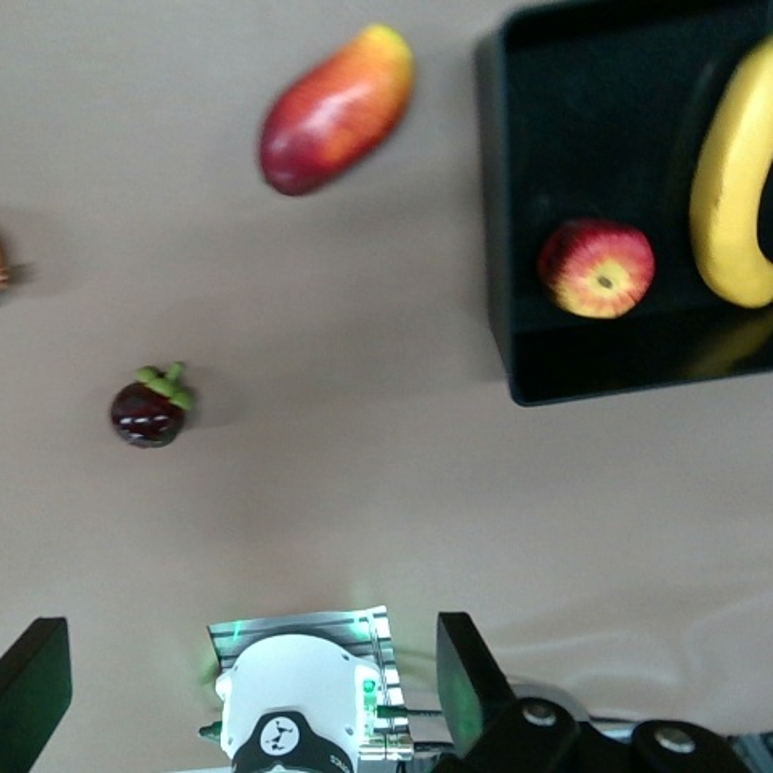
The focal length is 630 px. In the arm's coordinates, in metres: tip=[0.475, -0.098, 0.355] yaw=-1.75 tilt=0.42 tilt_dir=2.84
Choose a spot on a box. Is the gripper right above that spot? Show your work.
Box: at (535, 160)
Going straight down, the gripper lands at: (305, 247)
Error right in the image ≈ 0.166 m
Error up in the image ≈ 0.063 m
Image right, in the arm's axes = (cos(yaw), sin(yaw)) = (cos(-1.75), sin(-1.75)) = (-0.178, -0.984)
Image up, in the arm's axes = (-sin(yaw), cos(yaw)) = (0.984, -0.178)
Move = error right * image right + error up * image up = 0.166 * (-0.178, -0.984) + 0.063 * (0.984, -0.178) = (0.032, -0.175) m
Goal = tip + move = (0.475, -0.098) + (0.032, -0.175) = (0.507, -0.273) m
Distance to move = sqrt(0.032^2 + (-0.175)^2) = 0.178 m
Lined up (within 0.02 m)? 0.178 >= 0.02, so no
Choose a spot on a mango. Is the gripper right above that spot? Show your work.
Mango: at (335, 111)
Going straight down, the gripper lands at: (305, 247)
Error right in the image ≈ 0.021 m
Error up in the image ≈ 0.100 m
Image right, in the arm's axes = (cos(yaw), sin(yaw)) = (cos(-1.75), sin(-1.75)) = (-0.178, -0.984)
Image up, in the arm's axes = (-sin(yaw), cos(yaw)) = (0.984, -0.178)
Move = error right * image right + error up * image up = 0.021 * (-0.178, -0.984) + 0.100 * (0.984, -0.178) = (0.095, -0.038) m
Goal = tip + move = (0.475, -0.098) + (0.095, -0.038) = (0.570, -0.136) m
Distance to move = sqrt(0.095^2 + (-0.038)^2) = 0.102 m
Lined up (within 0.02 m)? 0.102 >= 0.02, so no
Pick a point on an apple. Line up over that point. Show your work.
Apple: at (599, 268)
Going straight down, the gripper lands at: (305, 247)
Error right in the image ≈ 0.201 m
Error up in the image ≈ 0.002 m
Image right, in the arm's axes = (cos(yaw), sin(yaw)) = (cos(-1.75), sin(-1.75)) = (-0.178, -0.984)
Image up, in the arm's axes = (-sin(yaw), cos(yaw)) = (0.984, -0.178)
Move = error right * image right + error up * image up = 0.201 * (-0.178, -0.984) + 0.002 * (0.984, -0.178) = (-0.034, -0.198) m
Goal = tip + move = (0.475, -0.098) + (-0.034, -0.198) = (0.441, -0.296) m
Distance to move = sqrt((-0.034)^2 + (-0.198)^2) = 0.201 m
Lined up to begin with (within 0.02 m)? 0.201 >= 0.02, so no
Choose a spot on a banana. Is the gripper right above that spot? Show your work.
Banana: at (738, 179)
Going straight down, the gripper lands at: (305, 247)
Error right in the image ≈ 0.292 m
Error up in the image ≈ 0.054 m
Image right, in the arm's axes = (cos(yaw), sin(yaw)) = (cos(-1.75), sin(-1.75)) = (-0.178, -0.984)
Image up, in the arm's axes = (-sin(yaw), cos(yaw)) = (0.984, -0.178)
Move = error right * image right + error up * image up = 0.292 * (-0.178, -0.984) + 0.054 * (0.984, -0.178) = (0.001, -0.297) m
Goal = tip + move = (0.475, -0.098) + (0.001, -0.297) = (0.476, -0.395) m
Distance to move = sqrt(0.001^2 + (-0.297)^2) = 0.297 m
Lined up (within 0.02 m)? 0.297 >= 0.02, so no
